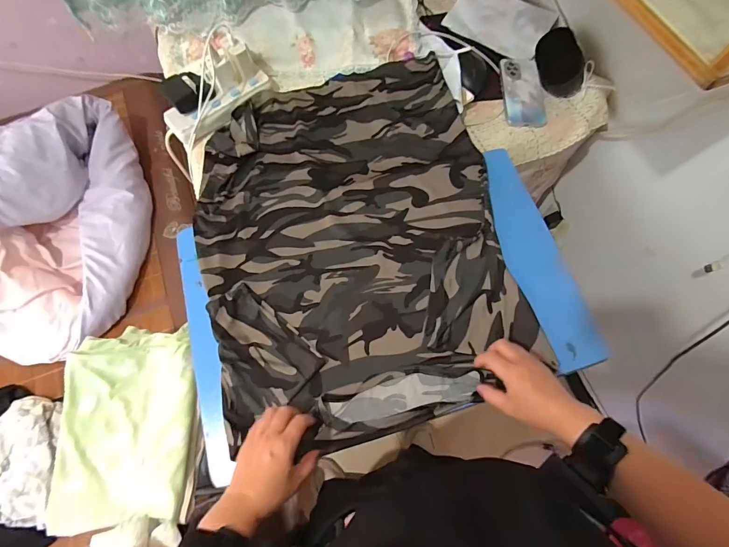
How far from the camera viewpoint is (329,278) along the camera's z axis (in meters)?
0.58

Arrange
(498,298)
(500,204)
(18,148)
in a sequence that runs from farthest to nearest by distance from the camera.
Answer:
(18,148) > (500,204) > (498,298)

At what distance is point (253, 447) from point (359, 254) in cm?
31.6

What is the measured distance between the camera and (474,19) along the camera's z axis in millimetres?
816

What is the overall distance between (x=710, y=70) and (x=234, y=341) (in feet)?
2.04

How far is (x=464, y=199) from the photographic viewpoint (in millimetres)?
634

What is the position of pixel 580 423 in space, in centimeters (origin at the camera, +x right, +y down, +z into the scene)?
(22.6, 15.7, 38.3)

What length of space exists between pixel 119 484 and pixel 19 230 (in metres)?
0.71

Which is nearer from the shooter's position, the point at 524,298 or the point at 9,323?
the point at 524,298

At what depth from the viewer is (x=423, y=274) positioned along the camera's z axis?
0.58 meters

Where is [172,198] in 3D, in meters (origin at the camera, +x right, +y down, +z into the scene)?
(-0.545, -0.214, 1.040)

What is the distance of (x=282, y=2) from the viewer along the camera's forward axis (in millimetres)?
749

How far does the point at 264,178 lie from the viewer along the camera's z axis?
2.126 feet

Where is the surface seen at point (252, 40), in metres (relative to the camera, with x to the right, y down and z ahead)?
(-0.230, -0.481, 0.755)

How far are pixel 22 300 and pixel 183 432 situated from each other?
1.754 ft

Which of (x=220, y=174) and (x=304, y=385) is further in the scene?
(x=220, y=174)

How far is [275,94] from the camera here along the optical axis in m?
0.72

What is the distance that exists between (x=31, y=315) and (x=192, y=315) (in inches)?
22.87

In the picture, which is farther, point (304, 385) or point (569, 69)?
point (569, 69)

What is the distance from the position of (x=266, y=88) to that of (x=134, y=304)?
62.5cm

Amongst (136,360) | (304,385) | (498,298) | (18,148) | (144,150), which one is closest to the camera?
(304,385)

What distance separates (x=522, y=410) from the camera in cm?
41.8

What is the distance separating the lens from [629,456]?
0.35 meters
